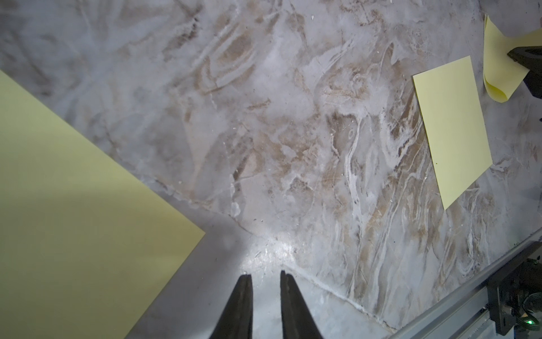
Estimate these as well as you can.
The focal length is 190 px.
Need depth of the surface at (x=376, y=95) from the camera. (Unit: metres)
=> 0.177 m
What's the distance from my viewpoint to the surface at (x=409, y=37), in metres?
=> 0.201 m
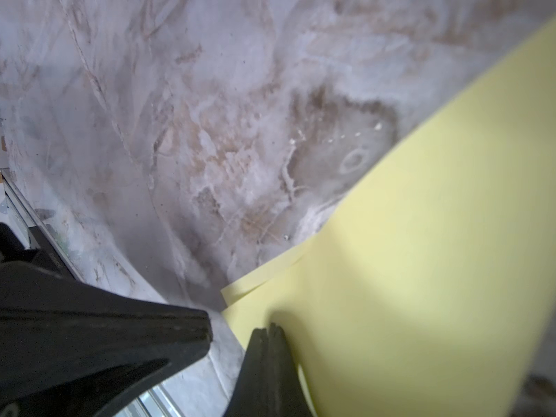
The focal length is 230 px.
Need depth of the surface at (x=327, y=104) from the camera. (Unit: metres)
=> 0.072 m
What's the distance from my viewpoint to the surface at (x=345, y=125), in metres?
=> 0.070 m
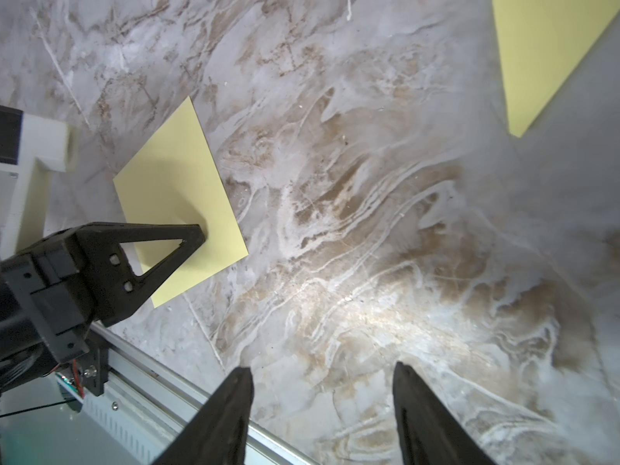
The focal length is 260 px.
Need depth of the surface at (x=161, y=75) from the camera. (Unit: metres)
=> 0.255 m
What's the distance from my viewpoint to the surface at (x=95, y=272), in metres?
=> 0.186 m
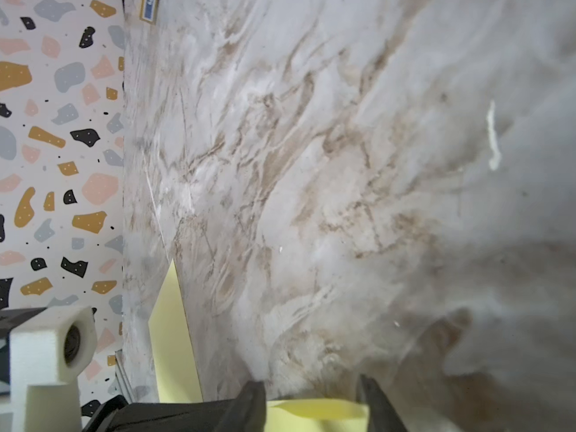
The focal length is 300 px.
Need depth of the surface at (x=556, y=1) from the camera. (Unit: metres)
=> 0.070 m
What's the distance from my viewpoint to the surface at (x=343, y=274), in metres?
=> 0.126 m
